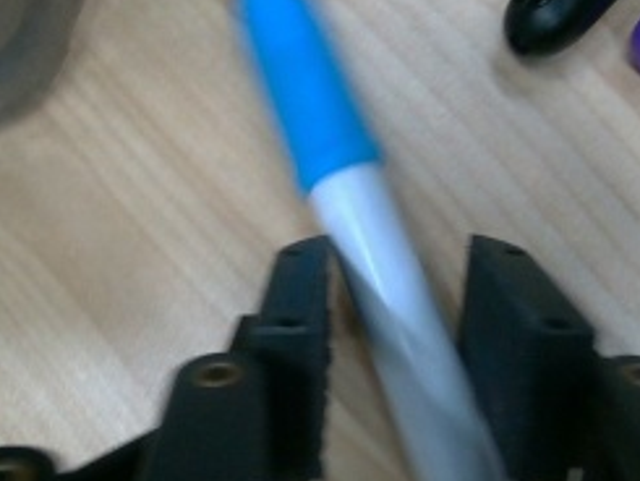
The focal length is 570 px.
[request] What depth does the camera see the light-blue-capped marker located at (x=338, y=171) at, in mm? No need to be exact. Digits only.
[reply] 106
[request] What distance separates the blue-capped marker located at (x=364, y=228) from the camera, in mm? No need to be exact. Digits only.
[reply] 91
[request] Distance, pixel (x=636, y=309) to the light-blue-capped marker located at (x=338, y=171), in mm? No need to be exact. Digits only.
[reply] 63
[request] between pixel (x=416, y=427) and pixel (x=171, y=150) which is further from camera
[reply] pixel (x=171, y=150)
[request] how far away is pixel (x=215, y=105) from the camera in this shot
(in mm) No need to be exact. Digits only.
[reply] 124
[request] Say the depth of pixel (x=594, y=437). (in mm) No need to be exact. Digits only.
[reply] 67
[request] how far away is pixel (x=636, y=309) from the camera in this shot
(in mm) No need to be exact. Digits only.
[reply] 107
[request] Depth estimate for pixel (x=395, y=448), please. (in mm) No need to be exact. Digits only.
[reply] 106
